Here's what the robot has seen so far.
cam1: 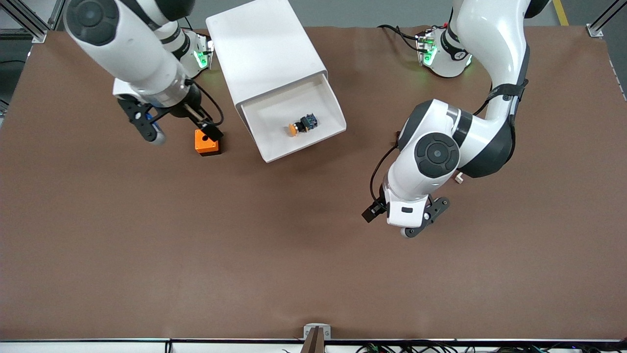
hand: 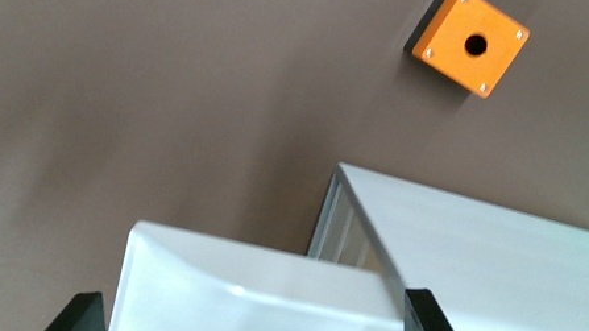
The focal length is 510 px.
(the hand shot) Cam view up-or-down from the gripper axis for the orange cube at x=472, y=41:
up
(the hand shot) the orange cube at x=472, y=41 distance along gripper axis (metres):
0.32
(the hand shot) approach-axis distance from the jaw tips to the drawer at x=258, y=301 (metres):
0.11
